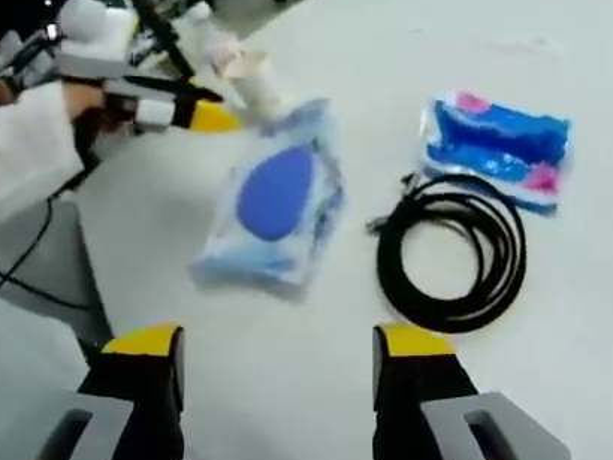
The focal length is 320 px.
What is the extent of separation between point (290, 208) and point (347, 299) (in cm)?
10.2

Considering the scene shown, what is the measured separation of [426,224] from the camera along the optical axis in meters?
0.234

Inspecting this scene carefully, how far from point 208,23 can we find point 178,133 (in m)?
0.215

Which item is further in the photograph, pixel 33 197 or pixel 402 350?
pixel 33 197

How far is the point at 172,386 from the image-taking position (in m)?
0.077

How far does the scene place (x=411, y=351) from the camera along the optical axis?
0.299ft

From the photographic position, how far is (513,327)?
165 millimetres

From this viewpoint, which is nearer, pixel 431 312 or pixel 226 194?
pixel 431 312

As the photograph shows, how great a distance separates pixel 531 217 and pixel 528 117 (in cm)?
11.4

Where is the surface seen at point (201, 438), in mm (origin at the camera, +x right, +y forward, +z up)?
(-73, 195, -164)

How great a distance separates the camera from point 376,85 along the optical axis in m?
0.363

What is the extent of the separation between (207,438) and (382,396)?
0.179 metres

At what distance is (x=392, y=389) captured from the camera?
0.081 meters

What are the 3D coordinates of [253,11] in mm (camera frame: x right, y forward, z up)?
(-680, 3617, 3050)

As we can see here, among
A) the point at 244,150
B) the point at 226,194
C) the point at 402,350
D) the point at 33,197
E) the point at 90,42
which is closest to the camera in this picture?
the point at 402,350

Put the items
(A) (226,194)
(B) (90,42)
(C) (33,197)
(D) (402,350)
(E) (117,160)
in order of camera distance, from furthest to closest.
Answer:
(E) (117,160)
(A) (226,194)
(C) (33,197)
(B) (90,42)
(D) (402,350)

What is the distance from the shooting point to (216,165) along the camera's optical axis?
0.393 meters

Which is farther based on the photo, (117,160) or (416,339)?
(117,160)

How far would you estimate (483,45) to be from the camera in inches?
12.94

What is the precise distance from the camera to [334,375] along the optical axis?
19.7cm

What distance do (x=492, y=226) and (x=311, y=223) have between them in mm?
147

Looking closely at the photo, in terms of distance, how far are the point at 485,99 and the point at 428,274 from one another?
20.6cm

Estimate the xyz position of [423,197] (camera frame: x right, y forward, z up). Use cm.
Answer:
(8.9, 22.7, 2.2)
